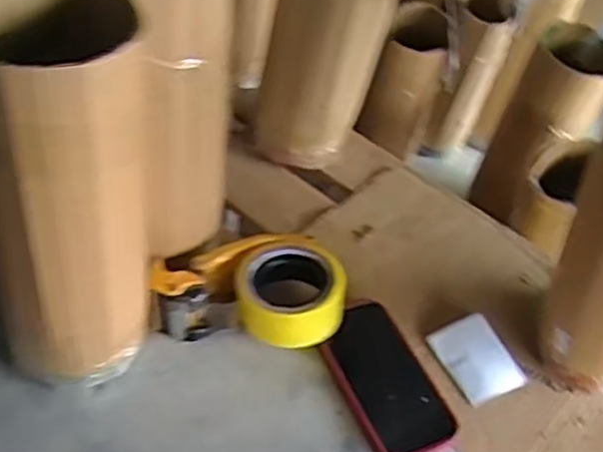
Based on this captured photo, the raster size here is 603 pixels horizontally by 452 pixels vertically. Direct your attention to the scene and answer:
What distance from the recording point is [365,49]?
0.71m

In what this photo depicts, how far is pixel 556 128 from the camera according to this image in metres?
1.01

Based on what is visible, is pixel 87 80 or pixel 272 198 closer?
pixel 87 80

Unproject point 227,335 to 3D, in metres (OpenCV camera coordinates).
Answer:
(-0.069, 0.102, 0.655)

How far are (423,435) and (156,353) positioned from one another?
0.807ft

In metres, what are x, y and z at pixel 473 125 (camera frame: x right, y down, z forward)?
(0.320, -0.187, 1.319)

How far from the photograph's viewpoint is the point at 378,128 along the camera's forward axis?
1208mm

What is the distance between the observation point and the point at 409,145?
1.29 meters

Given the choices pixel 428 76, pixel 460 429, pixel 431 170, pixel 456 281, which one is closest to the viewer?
pixel 460 429

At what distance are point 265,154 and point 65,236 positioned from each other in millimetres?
387

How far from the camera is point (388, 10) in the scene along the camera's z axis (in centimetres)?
67.2

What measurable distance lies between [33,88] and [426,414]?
0.41m

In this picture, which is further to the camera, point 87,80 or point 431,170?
point 431,170

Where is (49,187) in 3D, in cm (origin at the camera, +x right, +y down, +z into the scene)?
(-15.7, -2.4, 43.9)

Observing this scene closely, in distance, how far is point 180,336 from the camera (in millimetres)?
640

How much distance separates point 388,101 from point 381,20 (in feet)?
1.60

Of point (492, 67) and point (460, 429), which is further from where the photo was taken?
point (492, 67)

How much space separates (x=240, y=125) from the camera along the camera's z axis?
2.924 ft

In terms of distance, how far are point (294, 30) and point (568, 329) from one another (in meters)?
0.38

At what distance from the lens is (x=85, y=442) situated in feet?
1.88

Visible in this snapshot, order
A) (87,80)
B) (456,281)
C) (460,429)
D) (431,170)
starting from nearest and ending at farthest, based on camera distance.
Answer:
(87,80)
(460,429)
(456,281)
(431,170)

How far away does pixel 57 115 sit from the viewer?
1.334 feet

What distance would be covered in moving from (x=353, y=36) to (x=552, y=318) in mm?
321
